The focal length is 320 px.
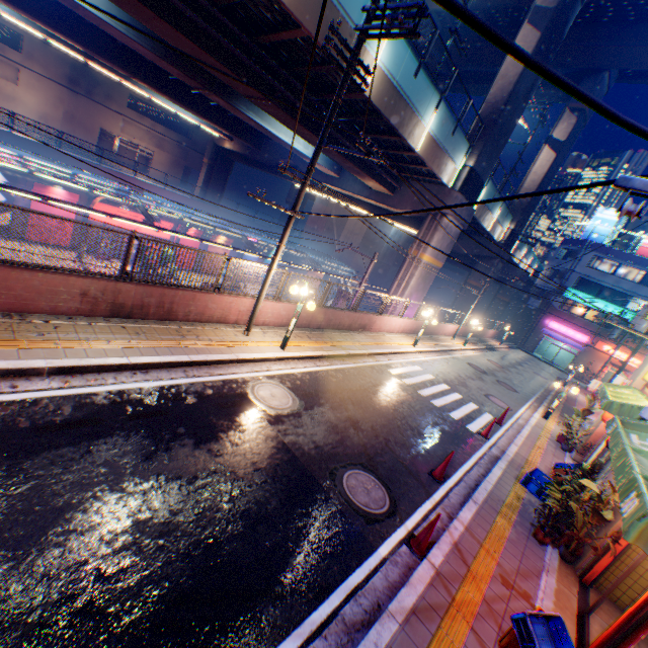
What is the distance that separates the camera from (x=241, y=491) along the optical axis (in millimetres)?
5438

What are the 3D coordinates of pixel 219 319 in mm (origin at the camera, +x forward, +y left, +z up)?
(10430, 3373, 147)

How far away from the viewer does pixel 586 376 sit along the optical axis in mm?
41094

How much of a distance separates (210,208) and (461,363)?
2703 cm

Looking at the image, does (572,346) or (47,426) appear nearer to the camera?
(47,426)

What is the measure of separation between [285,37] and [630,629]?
648 inches

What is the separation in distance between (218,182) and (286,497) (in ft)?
139

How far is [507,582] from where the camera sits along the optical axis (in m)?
5.78

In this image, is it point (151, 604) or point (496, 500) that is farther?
point (496, 500)

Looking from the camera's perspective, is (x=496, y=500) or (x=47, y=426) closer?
(x=47, y=426)

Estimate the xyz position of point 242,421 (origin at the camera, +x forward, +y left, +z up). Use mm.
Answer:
(7047, 1773, -2125)

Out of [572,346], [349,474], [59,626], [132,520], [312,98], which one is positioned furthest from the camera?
[572,346]

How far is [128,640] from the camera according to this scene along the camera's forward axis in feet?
10.8

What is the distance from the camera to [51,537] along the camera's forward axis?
12.5 feet

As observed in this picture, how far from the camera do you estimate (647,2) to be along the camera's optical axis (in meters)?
21.6

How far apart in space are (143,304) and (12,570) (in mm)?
6158

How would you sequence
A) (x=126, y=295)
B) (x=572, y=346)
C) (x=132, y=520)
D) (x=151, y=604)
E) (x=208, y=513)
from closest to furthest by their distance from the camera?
(x=151, y=604), (x=132, y=520), (x=208, y=513), (x=126, y=295), (x=572, y=346)

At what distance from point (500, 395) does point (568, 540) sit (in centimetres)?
1190

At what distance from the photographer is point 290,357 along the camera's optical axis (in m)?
10.7

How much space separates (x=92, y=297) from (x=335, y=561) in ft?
24.7

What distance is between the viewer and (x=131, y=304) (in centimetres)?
830

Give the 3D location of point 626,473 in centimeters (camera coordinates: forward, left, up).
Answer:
(400, -373, -184)

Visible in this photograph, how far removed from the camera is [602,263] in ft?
134
